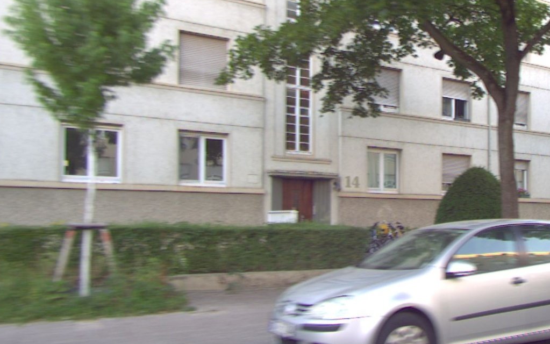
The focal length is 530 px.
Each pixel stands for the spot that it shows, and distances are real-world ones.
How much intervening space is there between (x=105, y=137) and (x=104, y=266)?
13.0 meters

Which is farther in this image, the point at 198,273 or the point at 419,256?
the point at 198,273

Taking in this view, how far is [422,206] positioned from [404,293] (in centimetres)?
1665

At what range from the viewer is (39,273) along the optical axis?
8.25 m

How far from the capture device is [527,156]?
22862 mm

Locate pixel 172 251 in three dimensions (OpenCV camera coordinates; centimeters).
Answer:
(-185, 143, 1022)

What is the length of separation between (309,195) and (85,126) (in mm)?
11452

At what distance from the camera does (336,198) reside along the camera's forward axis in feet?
63.1

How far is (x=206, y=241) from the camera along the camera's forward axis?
1038 centimetres

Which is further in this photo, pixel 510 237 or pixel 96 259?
pixel 96 259

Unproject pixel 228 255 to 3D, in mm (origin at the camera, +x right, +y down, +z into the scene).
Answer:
(-884, 1573, 10540)

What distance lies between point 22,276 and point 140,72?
140 inches

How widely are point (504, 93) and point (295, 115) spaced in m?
9.01

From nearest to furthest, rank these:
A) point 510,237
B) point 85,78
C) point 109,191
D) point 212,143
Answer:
point 510,237 → point 85,78 → point 109,191 → point 212,143

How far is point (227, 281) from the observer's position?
1023 cm

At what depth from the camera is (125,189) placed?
16686 mm

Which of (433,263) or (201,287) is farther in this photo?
(201,287)

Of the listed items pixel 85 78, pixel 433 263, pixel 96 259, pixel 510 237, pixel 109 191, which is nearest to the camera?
pixel 433 263

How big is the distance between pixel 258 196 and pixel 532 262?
1332 cm

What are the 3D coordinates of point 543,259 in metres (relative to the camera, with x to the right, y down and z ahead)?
(2.86, 0.90, 5.25)

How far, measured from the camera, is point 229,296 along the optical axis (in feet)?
30.7

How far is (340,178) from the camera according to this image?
19.3 m

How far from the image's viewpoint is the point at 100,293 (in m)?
8.32
